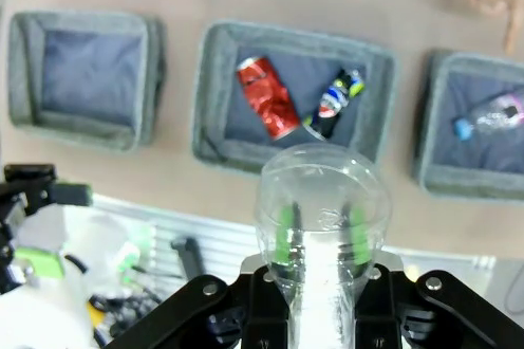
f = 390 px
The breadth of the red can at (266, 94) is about 60 mm.
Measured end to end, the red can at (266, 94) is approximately 128 mm.
